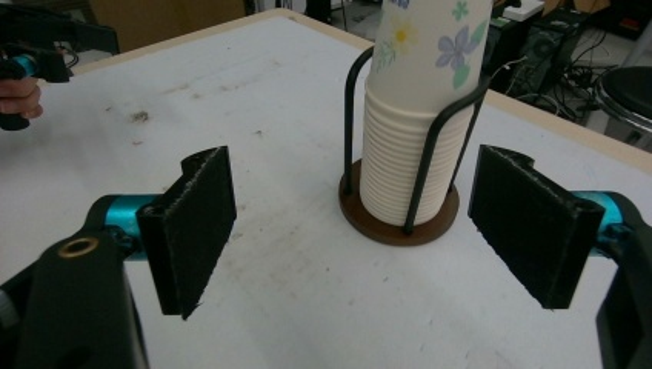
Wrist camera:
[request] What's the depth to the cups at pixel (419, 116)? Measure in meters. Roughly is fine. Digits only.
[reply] 0.20
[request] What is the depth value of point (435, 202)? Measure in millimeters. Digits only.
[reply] 263
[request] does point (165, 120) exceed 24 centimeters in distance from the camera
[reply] Yep.
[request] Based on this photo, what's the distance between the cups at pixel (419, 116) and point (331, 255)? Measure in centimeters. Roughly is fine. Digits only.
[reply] 13
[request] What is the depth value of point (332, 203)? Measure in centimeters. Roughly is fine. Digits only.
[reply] 31
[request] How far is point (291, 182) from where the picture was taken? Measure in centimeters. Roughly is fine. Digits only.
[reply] 33
